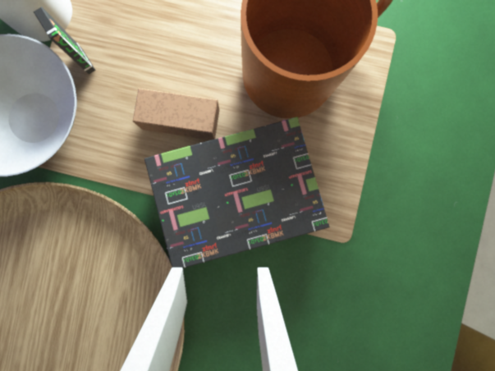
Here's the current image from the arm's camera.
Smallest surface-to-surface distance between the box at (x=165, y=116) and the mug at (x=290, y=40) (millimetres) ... 30
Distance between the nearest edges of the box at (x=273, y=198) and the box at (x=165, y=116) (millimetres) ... 10
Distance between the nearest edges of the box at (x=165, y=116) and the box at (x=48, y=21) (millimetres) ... 59
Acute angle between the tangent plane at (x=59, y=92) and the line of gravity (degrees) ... 53
